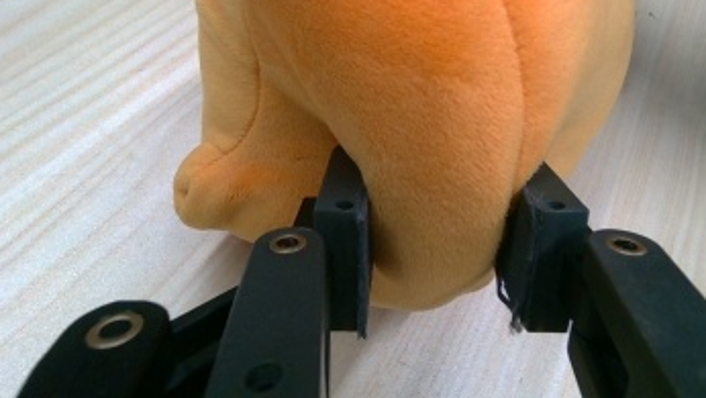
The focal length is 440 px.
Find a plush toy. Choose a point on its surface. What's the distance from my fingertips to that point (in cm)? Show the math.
Where the fingertips would meet: pixel (429, 182), depth ≈ 11.4 cm
Plush toy: pixel (417, 31), depth ≈ 6.8 cm
Ahead = object depth − fingertip depth = 6.8 − 11.4 = -4.6 cm
Right of the fingertips ≈ -0.6 cm
Down from the fingertips ≈ -2.6 cm
Straight-line distance = √(ahead² + right² + down²) = √((-4.6)² + (-0.6)² + (-2.6)²) = 5.3 cm
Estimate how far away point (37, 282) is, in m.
0.125
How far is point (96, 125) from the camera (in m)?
0.156
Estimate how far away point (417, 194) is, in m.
0.079
